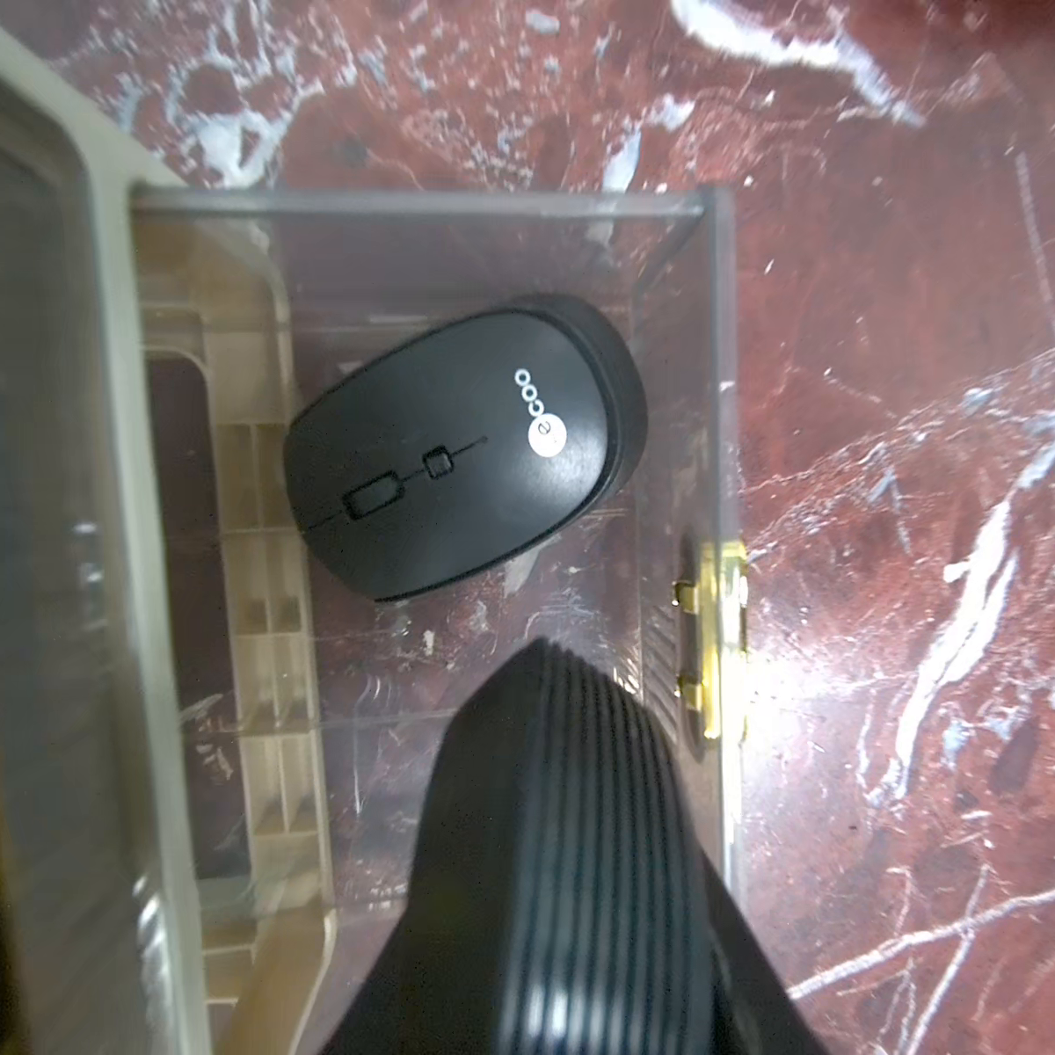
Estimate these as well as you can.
the dark grey mouse real-world length ... 9.6 centimeters
the dark grey mouse depth (from camera) ... 14.4 centimeters
